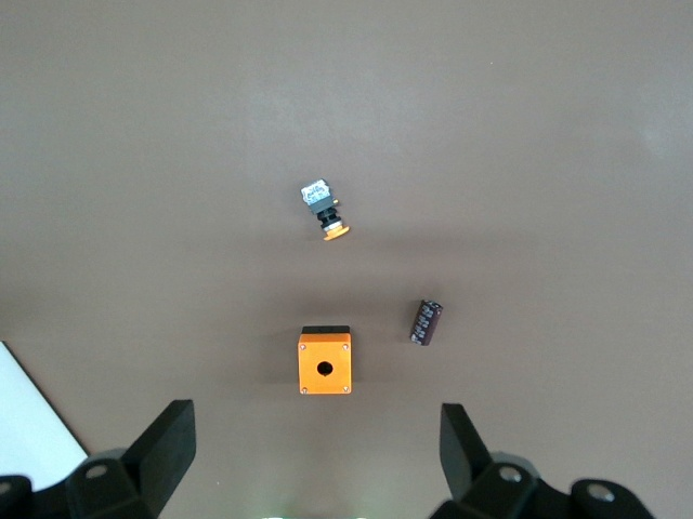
**Question:** Judging by the image, how wide do you think the orange box near (323, 345) is (cm)?
**Answer:** Approx. 7.1 centimeters

**Question:** depth of the orange box near (323, 345)
I need it in cm.
**Answer:** Approx. 57.3 centimeters

